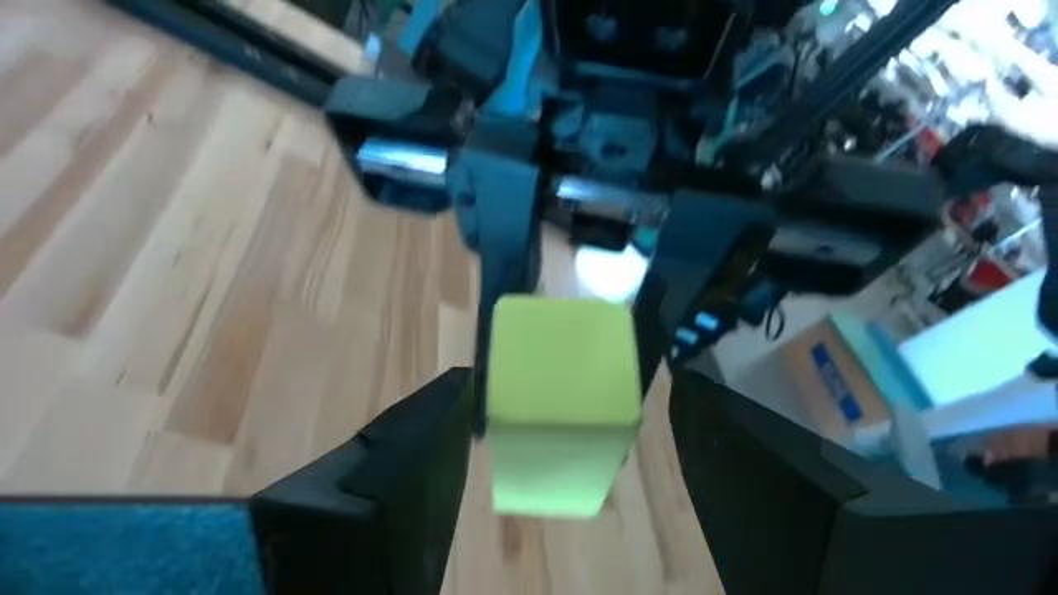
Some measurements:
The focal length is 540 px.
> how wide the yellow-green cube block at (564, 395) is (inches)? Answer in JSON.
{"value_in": 1.2}
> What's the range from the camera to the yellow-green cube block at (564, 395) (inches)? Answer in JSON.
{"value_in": 4.2}
